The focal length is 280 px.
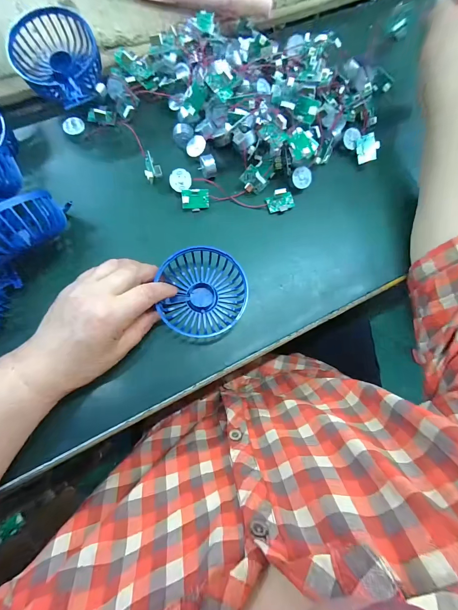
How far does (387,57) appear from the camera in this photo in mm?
378

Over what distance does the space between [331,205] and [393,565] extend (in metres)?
0.32

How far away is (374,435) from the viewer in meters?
0.24

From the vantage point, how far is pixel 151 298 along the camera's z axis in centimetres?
24.2

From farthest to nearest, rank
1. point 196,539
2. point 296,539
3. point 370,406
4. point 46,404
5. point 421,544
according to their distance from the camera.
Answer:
point 370,406
point 46,404
point 196,539
point 296,539
point 421,544

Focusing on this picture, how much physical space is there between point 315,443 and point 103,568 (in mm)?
185

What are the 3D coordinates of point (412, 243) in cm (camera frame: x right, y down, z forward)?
(20.6, -7.0, 30.9)

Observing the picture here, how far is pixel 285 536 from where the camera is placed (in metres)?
0.19

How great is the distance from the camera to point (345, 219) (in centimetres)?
33.3

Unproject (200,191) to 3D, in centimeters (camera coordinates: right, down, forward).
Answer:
(-3.3, -12.9, 30.9)

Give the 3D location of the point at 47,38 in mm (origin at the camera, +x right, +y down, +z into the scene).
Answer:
(-206, -302, 308)

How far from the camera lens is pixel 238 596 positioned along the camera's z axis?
6.18 inches

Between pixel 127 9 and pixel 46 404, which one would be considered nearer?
pixel 46 404

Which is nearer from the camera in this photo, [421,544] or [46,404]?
[421,544]

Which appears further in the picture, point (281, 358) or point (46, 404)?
point (281, 358)

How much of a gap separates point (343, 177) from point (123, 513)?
0.42m

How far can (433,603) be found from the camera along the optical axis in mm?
124

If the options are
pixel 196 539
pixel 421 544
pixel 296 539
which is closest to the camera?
pixel 421 544

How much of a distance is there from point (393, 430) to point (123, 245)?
0.32m

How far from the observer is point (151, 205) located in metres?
0.33

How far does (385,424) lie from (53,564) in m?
0.29

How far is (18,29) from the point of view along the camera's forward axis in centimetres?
28.7

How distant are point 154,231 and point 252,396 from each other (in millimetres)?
230
